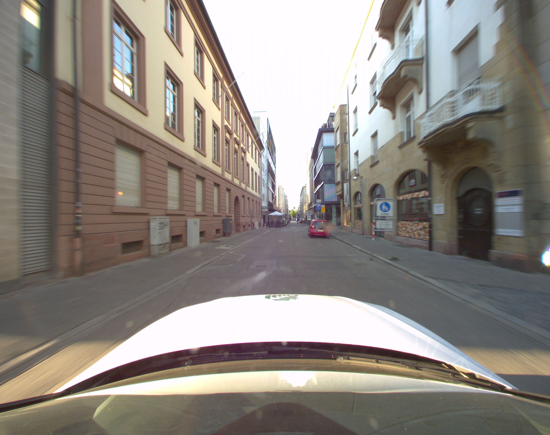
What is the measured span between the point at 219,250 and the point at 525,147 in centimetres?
1097

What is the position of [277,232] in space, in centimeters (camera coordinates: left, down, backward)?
(20, 185, -2432)

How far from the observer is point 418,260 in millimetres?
7133

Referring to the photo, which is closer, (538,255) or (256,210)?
(538,255)

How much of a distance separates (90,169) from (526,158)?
11421mm

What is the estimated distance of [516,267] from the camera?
5242 millimetres

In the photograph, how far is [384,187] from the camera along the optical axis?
505 inches

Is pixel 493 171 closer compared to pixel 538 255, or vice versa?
pixel 538 255

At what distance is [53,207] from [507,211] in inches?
455

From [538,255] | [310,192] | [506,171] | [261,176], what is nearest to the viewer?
[538,255]

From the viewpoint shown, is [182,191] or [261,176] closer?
[182,191]

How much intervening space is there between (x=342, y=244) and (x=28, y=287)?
12.5m

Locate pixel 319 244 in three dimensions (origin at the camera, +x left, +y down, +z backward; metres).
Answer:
(-2.43, 1.67, -12.26)

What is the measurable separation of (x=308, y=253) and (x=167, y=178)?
23.7ft

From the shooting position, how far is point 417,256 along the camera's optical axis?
7.76 m

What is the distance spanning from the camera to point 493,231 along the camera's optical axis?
19.4ft

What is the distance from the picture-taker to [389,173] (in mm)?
12083

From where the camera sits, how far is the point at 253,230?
27098mm

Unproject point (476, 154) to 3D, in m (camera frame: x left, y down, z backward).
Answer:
(-6.12, -1.88, -6.38)

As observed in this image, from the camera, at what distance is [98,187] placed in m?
5.98

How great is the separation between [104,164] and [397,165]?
1274 cm

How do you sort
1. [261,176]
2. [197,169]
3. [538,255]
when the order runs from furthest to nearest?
[261,176] > [197,169] > [538,255]

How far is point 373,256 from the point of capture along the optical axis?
837 centimetres
